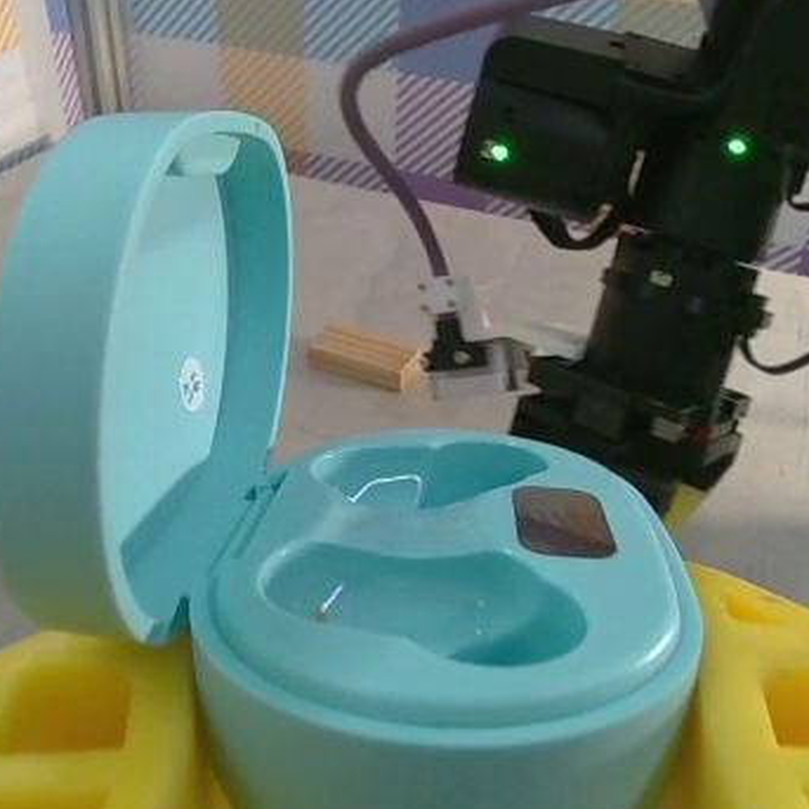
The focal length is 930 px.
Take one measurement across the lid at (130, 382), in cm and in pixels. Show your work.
True span ≈ 3.5 cm
Opposite edges: (95, 632), (169, 116)
Span in the image = √((169 − 95)² + (632 − 116)²) = 521 px
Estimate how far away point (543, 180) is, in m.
0.340
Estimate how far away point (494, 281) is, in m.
0.633
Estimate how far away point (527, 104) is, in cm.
33.4
